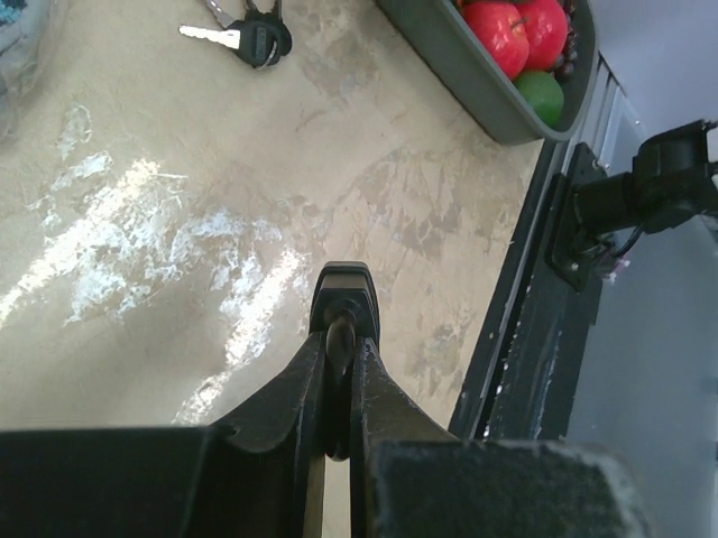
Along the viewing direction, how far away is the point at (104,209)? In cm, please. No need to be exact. 23
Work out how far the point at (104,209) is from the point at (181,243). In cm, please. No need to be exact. 4
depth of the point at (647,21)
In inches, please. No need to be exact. 23
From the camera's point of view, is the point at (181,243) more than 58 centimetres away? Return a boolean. false
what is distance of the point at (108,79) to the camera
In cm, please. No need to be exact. 24
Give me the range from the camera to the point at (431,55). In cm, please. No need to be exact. 40
